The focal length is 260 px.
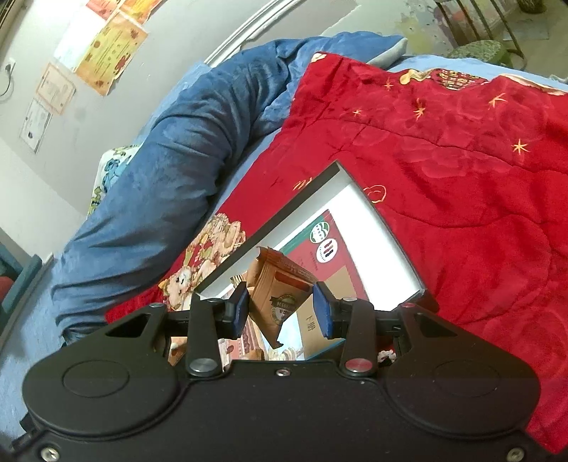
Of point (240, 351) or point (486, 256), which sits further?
point (240, 351)

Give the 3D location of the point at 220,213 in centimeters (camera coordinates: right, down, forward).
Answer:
(-15.3, -2.5, 64.6)

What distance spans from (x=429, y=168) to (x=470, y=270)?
0.13 m

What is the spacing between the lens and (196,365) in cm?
5.6

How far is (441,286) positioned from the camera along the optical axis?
17.9 cm

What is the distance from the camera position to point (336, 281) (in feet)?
0.86

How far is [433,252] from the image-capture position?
0.20 m

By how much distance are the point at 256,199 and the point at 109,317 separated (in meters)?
0.56

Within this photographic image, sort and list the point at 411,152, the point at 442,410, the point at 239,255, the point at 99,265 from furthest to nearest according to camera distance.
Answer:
the point at 99,265
the point at 239,255
the point at 411,152
the point at 442,410

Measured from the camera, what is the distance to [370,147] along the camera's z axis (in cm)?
35.0

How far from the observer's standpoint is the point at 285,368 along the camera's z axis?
5.8 centimetres

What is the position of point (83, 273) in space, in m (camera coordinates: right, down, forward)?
(-0.578, 0.144, 0.602)

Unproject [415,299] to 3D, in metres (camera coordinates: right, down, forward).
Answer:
(0.087, 0.050, 0.154)

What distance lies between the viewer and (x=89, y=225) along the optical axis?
2.119 ft

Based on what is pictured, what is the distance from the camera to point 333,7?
87.8 cm

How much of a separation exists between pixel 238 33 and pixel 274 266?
115.9cm

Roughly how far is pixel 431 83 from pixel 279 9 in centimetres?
94.6

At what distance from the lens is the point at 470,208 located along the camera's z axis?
0.19m

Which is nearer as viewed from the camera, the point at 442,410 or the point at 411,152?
the point at 442,410

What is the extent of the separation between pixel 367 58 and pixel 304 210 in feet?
1.37

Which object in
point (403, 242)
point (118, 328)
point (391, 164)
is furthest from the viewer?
point (391, 164)

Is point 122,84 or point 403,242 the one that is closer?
point 403,242

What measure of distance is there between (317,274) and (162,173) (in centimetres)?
53.1
